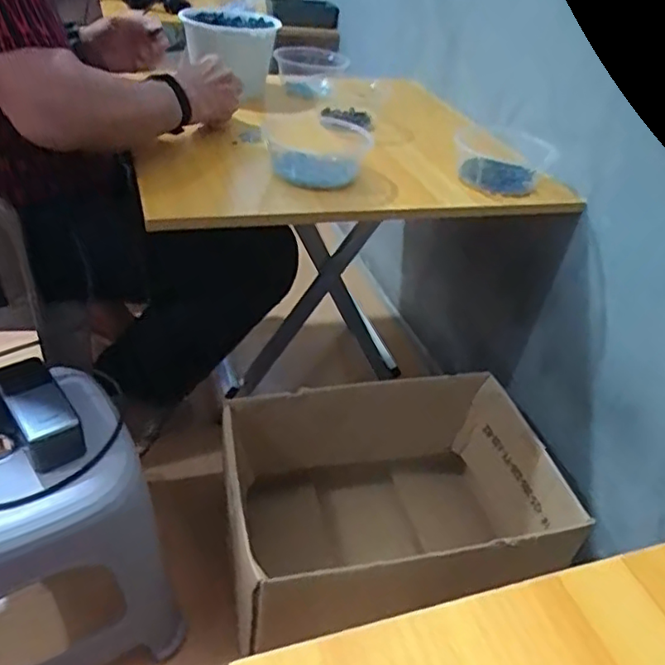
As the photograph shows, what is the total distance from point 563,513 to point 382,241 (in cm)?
68.7

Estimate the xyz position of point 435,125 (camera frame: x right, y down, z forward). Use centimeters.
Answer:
(16.9, -34.1, 101.4)

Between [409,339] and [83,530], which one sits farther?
[409,339]

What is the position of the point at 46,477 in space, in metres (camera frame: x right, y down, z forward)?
(-0.281, 0.143, 0.607)

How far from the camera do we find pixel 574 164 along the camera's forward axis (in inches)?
33.45

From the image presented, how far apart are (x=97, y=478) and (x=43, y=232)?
0.34 meters

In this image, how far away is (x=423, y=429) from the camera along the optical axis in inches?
37.55

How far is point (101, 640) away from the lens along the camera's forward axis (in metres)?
0.66

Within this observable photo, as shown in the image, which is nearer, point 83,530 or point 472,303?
point 83,530

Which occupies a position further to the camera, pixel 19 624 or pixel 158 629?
pixel 19 624

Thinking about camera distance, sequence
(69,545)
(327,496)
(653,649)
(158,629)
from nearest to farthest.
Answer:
(653,649), (69,545), (158,629), (327,496)

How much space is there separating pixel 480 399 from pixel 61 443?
0.59m

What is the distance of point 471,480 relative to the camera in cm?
103.2

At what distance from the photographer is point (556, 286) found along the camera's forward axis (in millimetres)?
902

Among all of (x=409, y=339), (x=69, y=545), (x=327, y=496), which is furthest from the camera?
(x=409, y=339)

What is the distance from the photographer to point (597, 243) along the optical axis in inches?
31.71

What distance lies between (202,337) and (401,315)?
0.63 meters

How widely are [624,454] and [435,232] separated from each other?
0.58 m

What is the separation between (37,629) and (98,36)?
869 millimetres

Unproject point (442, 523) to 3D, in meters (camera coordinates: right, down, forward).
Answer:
(0.185, 0.321, 1.034)

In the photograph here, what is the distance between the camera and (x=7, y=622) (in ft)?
2.56

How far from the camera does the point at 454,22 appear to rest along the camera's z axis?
1.11 m

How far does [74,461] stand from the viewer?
61.7 centimetres
